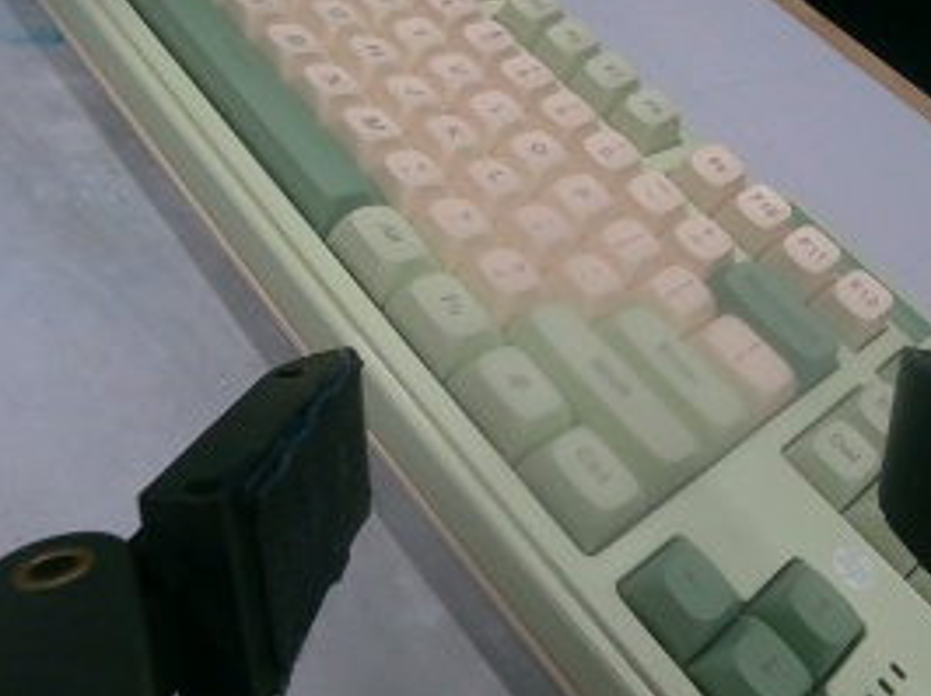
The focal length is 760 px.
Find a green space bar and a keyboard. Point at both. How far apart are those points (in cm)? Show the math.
Green space bar: pixel (302, 155), depth ≈ 17.9 cm
Keyboard: pixel (631, 337), depth ≈ 17.5 cm
Difference across the image ≈ 8.8 cm
Depth difference = 17.9 - 17.5 = 0.4 cm
Total distance = √(difference across the image² + depth difference²) = √(8.8² + 0.4²) = 8.8 cm
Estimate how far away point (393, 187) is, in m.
0.184
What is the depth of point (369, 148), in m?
0.188
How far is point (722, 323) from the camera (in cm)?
18.7
